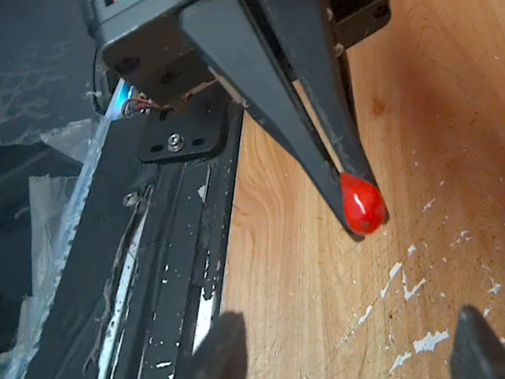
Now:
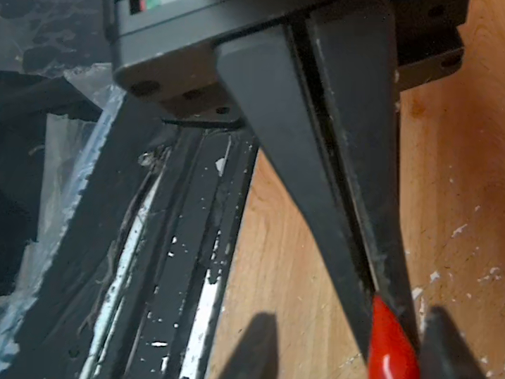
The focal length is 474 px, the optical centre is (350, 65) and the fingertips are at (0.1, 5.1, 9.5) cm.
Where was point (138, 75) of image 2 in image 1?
[120, 53]
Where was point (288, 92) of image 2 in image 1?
[242, 32]
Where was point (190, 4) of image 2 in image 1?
out of view
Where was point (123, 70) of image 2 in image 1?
[107, 48]
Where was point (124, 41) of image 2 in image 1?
[104, 26]
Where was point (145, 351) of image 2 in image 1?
[151, 374]
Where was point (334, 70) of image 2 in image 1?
[274, 5]
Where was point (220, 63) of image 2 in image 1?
[185, 23]
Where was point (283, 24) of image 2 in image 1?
out of view
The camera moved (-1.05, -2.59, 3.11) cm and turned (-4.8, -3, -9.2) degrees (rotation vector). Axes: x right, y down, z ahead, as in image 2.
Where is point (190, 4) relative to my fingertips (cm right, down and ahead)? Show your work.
Same point in image 1: out of view, so can't triangulate
Depth ≈ 12.0 cm
Right of the camera ≈ -4.0 cm
Down from the camera ≈ -1.4 cm
From the fingertips = (right, down, depth) - fingertips = (-4.0, -1.4, 12.0) - (0.1, 5.1, 9.5) = (-4.1, -6.5, 2.5) cm
Would closing now pinch that exact spot? no
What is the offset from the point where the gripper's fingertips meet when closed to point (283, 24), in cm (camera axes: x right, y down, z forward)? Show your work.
Same point in image 1: out of view, so can't triangulate
Depth ≈ 11.8 cm
Right of the camera = (x - centre x) × depth / focal length = (283 - 350) × 11.8 / 474 = -1.7 cm
Down from the camera = (y - centre y) × depth / focal length = (24 - 65) × 11.8 / 474 = -1.0 cm
From the fingertips = (right, down, depth) - fingertips = (-1.7, -1.0, 11.8) - (0.1, 5.1, 9.5) = (-1.8, -6.1, 2.3) cm
Would closing now pinch that exact spot? no
